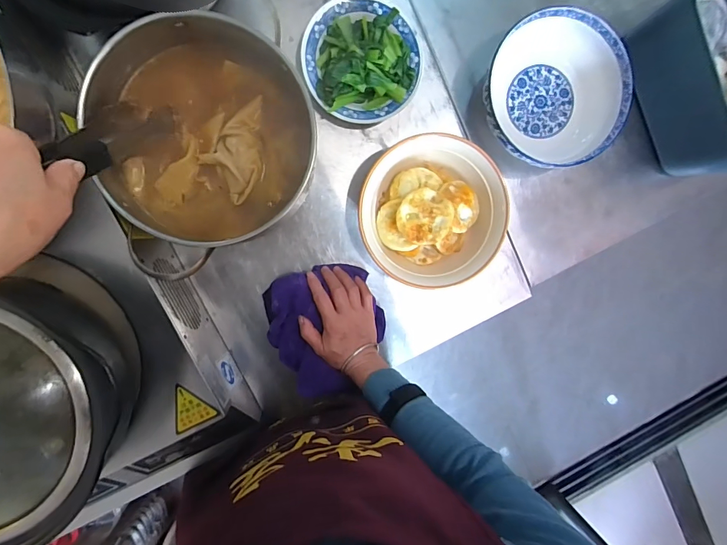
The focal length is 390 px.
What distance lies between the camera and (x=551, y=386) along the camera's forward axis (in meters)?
1.54

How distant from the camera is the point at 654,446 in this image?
1632 millimetres

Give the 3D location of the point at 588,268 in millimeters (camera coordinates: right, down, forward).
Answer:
(872, -15, 1509)

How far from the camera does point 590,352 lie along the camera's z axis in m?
1.52

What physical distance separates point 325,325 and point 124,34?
0.41 metres

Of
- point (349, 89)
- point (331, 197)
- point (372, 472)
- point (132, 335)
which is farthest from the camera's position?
point (331, 197)

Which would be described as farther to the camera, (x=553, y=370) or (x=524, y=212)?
(x=553, y=370)

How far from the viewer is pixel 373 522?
262 mm

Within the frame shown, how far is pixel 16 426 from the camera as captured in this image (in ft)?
1.23

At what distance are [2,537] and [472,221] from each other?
2.124 feet

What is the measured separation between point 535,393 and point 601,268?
54.3cm

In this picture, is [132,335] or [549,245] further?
[549,245]

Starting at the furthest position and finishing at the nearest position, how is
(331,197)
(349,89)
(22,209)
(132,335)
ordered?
(331,197) > (349,89) > (132,335) > (22,209)

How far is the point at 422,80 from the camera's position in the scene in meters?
0.59

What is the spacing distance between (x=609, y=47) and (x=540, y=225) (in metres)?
0.27

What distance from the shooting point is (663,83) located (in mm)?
565

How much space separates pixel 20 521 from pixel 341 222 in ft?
1.65

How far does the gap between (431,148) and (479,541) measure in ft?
1.49

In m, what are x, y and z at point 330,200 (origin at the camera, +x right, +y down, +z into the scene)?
(-0.050, -0.111, 0.602)

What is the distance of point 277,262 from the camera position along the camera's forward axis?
603 millimetres

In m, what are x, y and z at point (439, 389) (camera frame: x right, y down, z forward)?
(0.292, 0.454, 1.505)

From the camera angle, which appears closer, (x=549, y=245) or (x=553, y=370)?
(x=549, y=245)

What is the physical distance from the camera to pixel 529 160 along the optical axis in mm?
573
